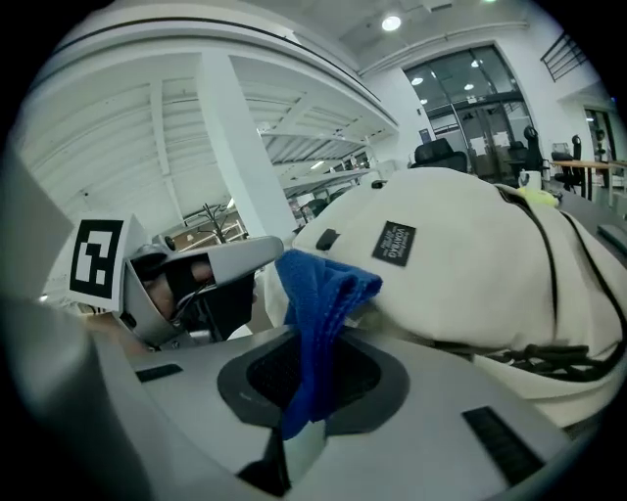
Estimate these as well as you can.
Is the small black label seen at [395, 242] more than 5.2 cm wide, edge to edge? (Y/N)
N
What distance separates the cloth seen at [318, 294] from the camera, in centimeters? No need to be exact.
Approximately 10 cm.
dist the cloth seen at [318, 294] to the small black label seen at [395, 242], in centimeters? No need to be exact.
Estimated: 8 cm.
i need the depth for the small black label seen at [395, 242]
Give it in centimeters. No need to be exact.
It's roughly 12 cm from the lens.
